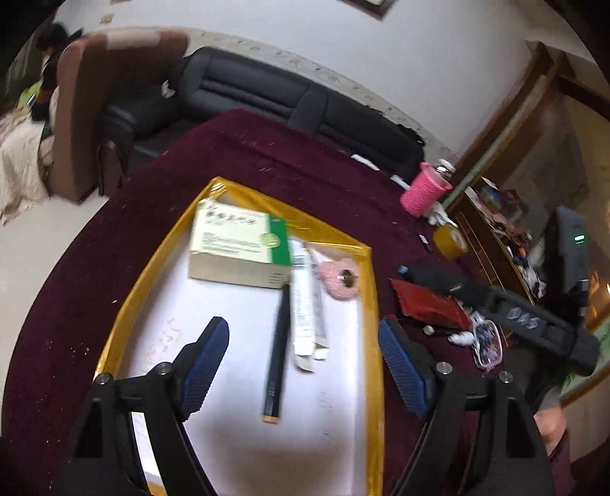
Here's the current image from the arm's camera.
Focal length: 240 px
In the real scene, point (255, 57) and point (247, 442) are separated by 182.9 cm, point to point.
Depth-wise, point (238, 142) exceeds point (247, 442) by 28.6 cm.
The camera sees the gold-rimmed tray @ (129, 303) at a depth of 13.1 cm.
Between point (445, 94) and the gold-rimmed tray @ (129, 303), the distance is 207.3 cm.
